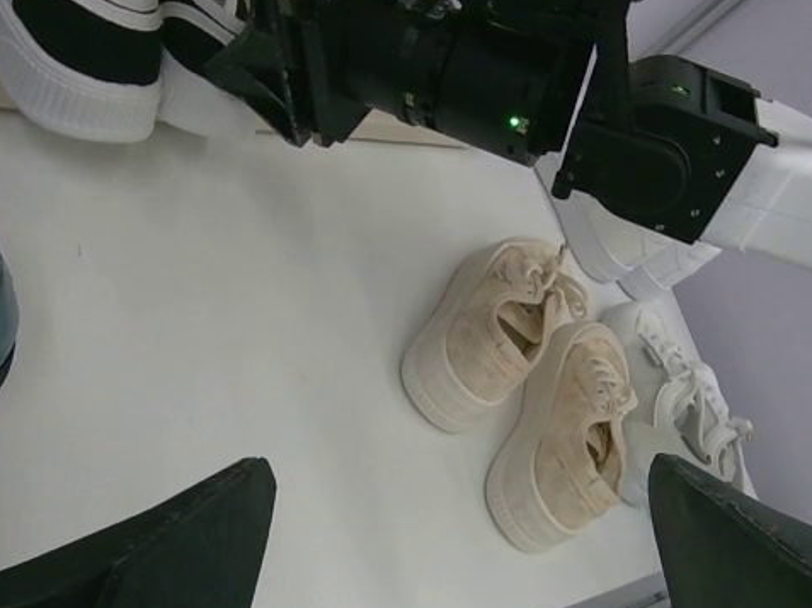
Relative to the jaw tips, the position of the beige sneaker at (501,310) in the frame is higher.
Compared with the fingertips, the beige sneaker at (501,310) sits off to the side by 31 millimetres right.
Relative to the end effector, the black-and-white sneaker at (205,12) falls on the left.
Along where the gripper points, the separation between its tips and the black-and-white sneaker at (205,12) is 310 millimetres.
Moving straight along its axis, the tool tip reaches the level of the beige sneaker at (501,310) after 290 millimetres.
